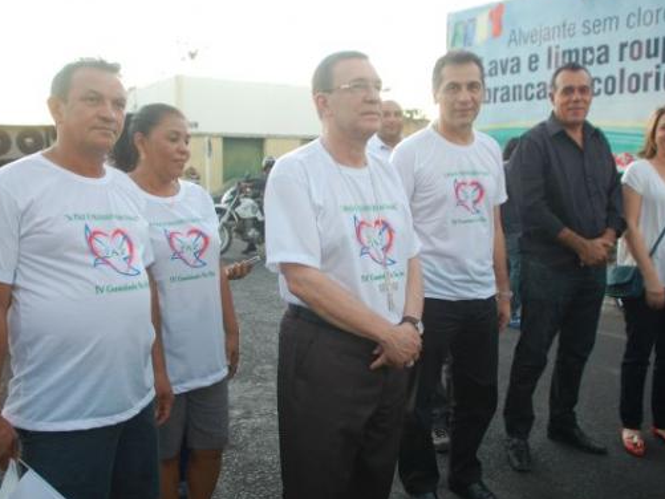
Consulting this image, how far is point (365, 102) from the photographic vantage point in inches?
84.0

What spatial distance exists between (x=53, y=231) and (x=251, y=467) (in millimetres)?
2054

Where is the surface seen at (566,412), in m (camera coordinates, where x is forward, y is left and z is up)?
(3.62, -1.40, -0.98)

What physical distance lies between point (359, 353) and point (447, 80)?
146cm

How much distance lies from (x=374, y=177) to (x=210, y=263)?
2.53 ft

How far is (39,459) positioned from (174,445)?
2.24 ft

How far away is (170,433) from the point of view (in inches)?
97.3

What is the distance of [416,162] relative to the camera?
112 inches

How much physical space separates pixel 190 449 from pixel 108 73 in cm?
151

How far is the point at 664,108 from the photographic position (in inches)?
139

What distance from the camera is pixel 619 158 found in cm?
670

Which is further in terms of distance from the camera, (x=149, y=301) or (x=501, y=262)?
(x=501, y=262)

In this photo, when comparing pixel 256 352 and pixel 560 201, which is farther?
pixel 256 352

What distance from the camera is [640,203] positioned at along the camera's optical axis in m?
3.50

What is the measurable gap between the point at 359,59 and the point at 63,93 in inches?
38.9

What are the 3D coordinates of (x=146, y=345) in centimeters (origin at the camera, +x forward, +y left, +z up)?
(209, 62, -32)

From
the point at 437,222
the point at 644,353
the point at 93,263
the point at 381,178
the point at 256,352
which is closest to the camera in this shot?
the point at 93,263

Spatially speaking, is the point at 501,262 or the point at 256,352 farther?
the point at 256,352

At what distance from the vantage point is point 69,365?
1.88m

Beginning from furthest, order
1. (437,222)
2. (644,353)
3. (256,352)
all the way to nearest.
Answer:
(256,352) > (644,353) > (437,222)

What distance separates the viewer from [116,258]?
6.52 ft

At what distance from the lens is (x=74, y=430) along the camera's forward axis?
1.89m

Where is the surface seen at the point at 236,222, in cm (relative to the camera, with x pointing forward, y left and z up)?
(1174, 182, 52)
